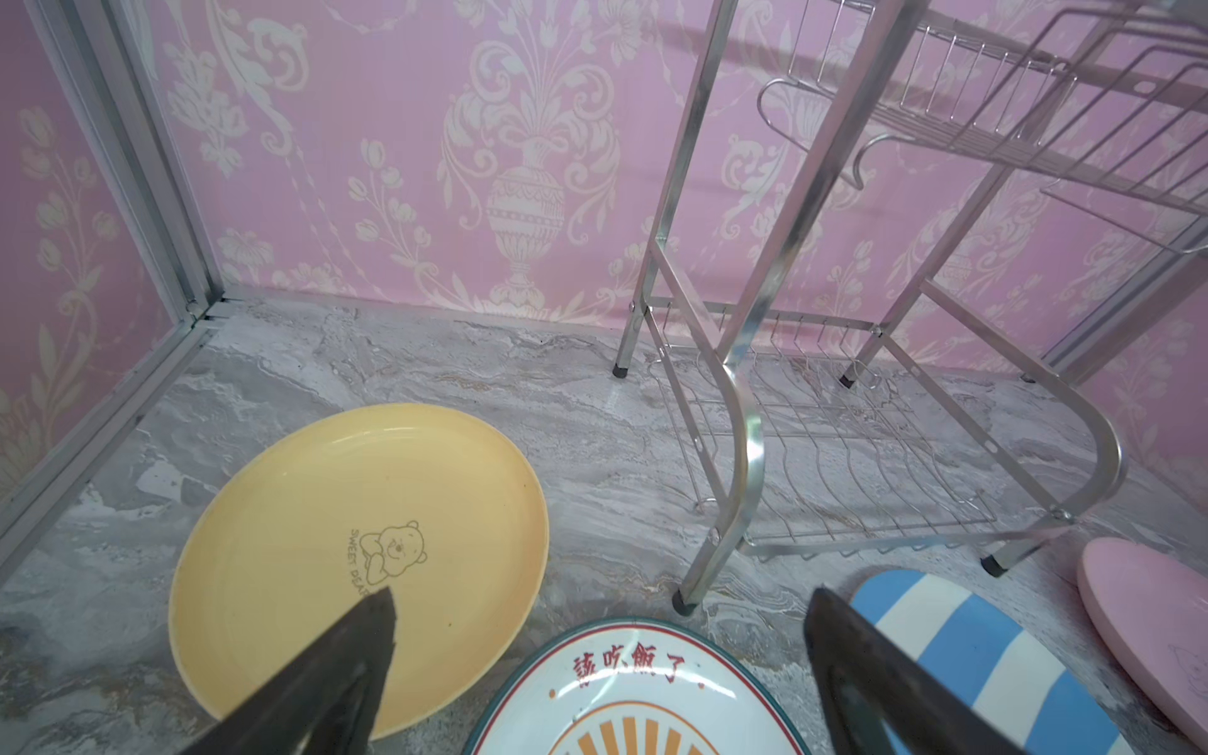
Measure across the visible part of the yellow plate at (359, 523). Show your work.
Actual span ≈ 19.5 cm
Edges: (186, 543), (538, 590)
Apparent span = √((538 - 186)² + (590 - 543)²) = 355 px
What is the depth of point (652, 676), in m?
0.25
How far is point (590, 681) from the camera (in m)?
0.24
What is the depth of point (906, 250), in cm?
53.8
